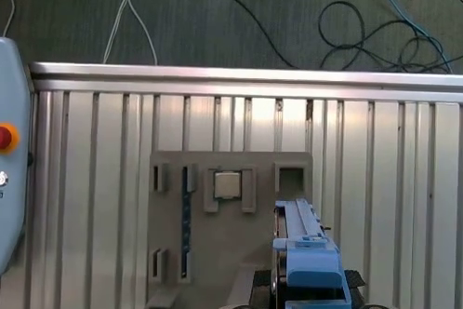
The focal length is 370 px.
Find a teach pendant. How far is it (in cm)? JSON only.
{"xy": [4, 160], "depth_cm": 44.4}
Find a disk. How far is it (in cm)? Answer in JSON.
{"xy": [310, 264], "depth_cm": 12.5}
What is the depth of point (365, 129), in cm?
48.0
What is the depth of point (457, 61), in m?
1.332
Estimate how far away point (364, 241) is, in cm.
47.9
